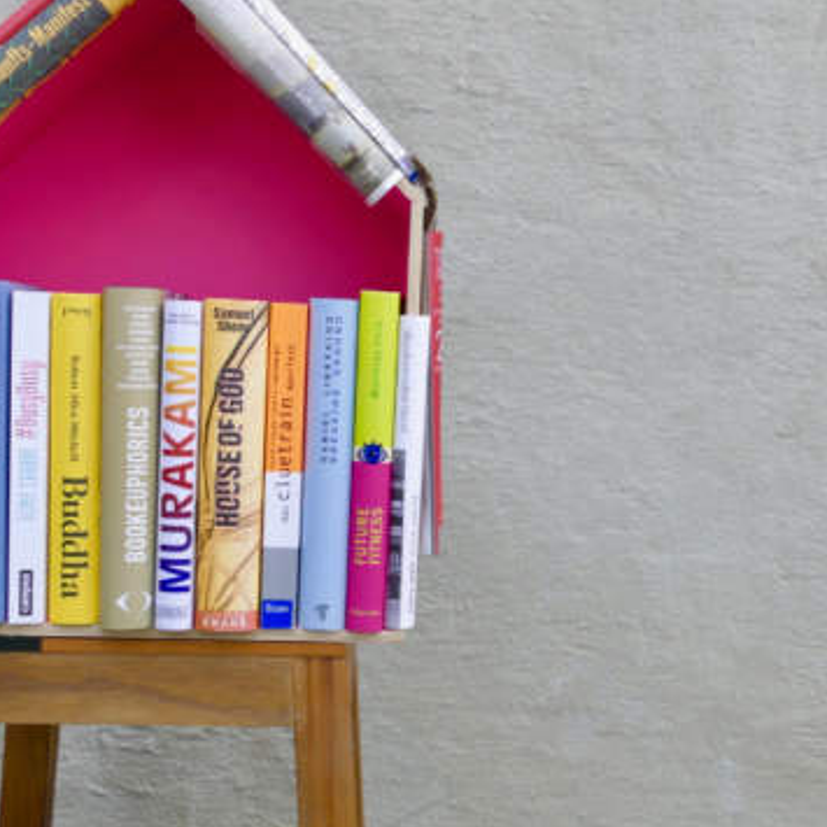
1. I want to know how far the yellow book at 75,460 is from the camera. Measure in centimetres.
I'd estimate 80.2 cm.
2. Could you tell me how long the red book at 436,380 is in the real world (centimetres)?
Roughly 21.4 cm at its longest.
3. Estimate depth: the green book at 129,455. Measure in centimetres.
79.7 cm or so.
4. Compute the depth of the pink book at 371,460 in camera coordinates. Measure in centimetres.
It's about 81.6 cm away.
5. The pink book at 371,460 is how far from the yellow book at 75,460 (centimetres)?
The distance is about 18.4 cm.
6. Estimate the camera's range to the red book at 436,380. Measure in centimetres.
Maybe 89.4 cm.
